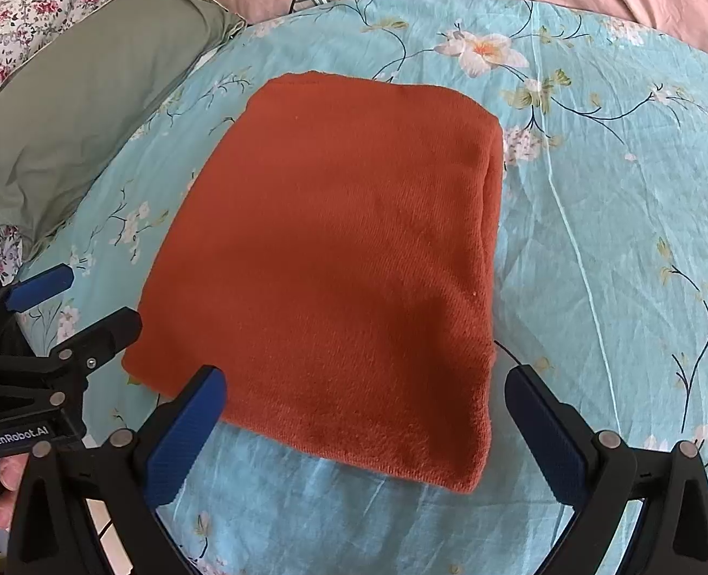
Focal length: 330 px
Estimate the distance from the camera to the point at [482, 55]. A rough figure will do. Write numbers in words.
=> Two hundred eighty-six millimetres.
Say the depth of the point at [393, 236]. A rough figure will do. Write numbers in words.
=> One hundred eighty-two millimetres.
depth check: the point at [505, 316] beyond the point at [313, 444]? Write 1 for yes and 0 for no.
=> 1
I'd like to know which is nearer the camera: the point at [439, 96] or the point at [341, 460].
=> The point at [341, 460].
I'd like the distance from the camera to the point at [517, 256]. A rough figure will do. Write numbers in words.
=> One hundred ninety-two millimetres.
